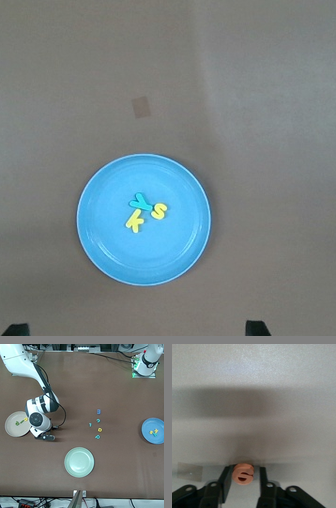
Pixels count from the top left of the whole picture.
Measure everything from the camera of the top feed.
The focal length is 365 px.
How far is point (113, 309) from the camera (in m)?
0.576
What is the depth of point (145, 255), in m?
0.560
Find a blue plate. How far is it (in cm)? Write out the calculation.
Pixel: (113, 245)
Endpoints: (76, 220), (210, 220)
Size in pixels = 210 - 76 = 134 px
Actual size ≈ 19.9 cm
Distance from the camera = focal length * actual size / size in pixels = 365 * 19.9 / 134 = 54.2 cm
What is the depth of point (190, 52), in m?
0.537
